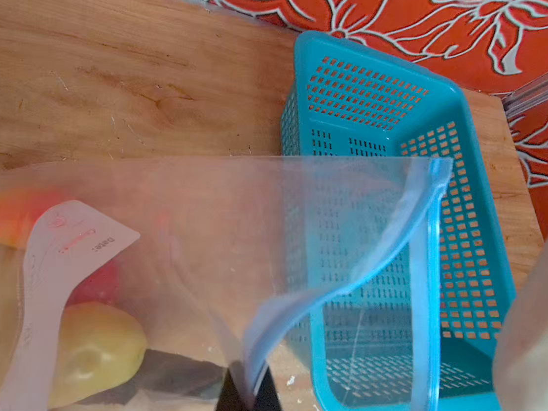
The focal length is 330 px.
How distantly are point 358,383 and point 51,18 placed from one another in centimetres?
47.5

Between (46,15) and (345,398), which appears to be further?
(46,15)

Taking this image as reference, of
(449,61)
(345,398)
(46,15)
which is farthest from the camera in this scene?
(449,61)

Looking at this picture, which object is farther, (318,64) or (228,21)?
(228,21)

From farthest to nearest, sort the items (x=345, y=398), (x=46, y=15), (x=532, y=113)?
1. (x=532, y=113)
2. (x=46, y=15)
3. (x=345, y=398)

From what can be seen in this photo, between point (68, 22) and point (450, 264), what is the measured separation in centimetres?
52.9

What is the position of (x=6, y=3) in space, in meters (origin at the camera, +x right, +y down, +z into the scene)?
(-0.287, -0.202, 0.321)

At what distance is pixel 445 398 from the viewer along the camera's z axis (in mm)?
312

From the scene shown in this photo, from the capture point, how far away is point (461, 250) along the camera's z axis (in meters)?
0.432

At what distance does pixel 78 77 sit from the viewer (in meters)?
0.337

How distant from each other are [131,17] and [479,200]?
47.3 centimetres

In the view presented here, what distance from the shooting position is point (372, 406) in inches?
10.93

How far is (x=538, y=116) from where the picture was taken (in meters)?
0.733

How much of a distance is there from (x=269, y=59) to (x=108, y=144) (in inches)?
9.95

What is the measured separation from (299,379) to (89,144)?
12.59 inches

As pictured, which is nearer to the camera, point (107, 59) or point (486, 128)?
point (107, 59)

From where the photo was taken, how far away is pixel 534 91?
722mm

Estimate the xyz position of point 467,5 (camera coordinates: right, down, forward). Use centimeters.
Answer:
(29.1, -28.6, 51.9)

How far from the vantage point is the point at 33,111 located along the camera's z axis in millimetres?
309

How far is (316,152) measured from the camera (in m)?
0.459

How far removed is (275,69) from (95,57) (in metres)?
0.236

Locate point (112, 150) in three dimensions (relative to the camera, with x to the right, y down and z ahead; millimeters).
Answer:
(-172, -55, 335)

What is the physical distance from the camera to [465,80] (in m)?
0.689
